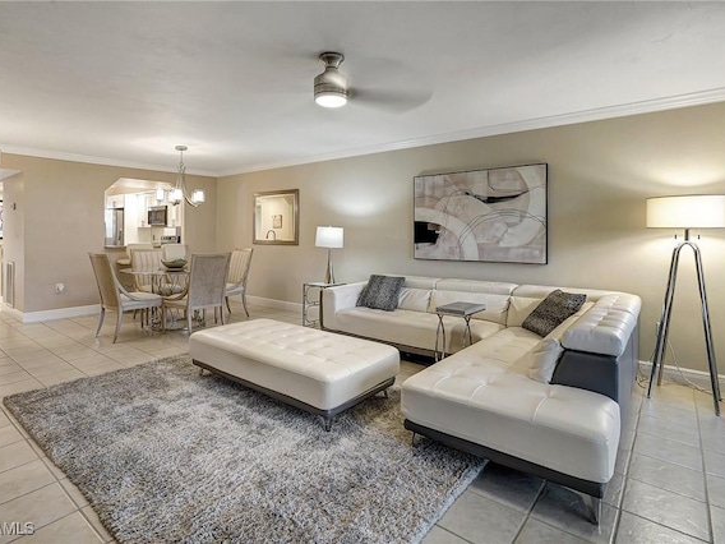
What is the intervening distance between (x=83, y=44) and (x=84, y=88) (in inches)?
34.8

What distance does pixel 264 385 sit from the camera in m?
2.77

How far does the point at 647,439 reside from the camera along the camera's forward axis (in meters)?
2.48

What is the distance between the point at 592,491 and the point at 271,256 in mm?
5905

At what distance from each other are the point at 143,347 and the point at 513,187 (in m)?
4.33

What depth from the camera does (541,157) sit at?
4.08m

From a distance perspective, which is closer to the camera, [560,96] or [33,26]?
[33,26]

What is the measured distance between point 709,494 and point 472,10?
8.74ft

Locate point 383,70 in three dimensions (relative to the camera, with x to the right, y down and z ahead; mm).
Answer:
(150, -1448, 2874)

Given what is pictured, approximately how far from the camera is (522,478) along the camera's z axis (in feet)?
6.71

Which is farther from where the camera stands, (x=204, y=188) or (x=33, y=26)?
(x=204, y=188)

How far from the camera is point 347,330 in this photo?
4.42 metres

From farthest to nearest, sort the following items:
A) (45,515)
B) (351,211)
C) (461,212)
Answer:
1. (351,211)
2. (461,212)
3. (45,515)

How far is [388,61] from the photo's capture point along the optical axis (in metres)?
2.73

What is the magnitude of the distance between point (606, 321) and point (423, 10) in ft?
6.31

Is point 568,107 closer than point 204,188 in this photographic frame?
Yes

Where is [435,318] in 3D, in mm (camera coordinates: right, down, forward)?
(730, 465, 3998)

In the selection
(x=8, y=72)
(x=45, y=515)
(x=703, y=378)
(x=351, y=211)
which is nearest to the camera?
(x=45, y=515)

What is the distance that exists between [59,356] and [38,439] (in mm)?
1978

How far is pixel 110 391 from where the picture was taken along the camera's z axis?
3.05 meters

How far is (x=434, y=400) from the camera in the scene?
2116 mm

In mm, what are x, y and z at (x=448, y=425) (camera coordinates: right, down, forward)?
(446, 798, 2078)

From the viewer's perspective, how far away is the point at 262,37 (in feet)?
7.77
